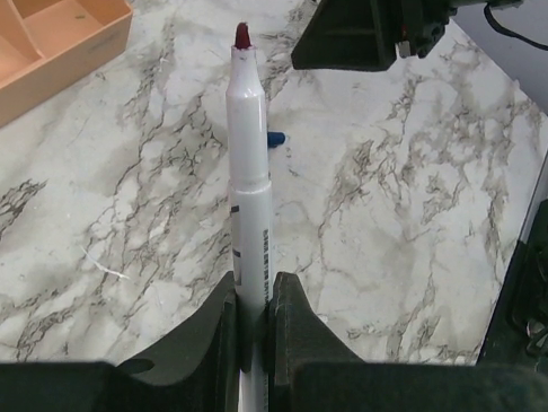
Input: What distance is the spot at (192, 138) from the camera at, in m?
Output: 0.371 metres.
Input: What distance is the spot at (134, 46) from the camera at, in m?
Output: 0.382 metres.
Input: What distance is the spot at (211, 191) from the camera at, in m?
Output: 0.359 metres.
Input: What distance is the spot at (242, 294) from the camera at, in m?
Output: 0.110 metres.
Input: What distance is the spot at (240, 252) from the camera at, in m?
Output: 0.104 metres.
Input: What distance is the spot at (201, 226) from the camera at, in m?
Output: 0.344 metres.
